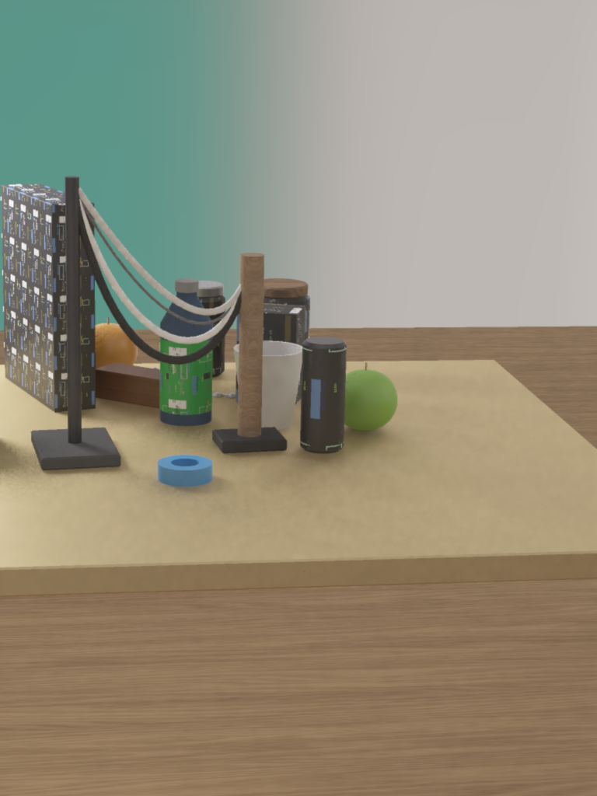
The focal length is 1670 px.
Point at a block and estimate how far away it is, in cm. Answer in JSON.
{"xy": [128, 384], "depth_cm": 220.3}
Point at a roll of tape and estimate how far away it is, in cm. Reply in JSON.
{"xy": [185, 470], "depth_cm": 185.0}
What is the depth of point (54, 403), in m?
2.152
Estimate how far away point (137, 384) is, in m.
2.196
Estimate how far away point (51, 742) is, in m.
3.084
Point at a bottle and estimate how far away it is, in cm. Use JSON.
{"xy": [190, 378], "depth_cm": 209.0}
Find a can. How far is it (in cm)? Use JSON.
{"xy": [322, 394], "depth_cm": 197.4}
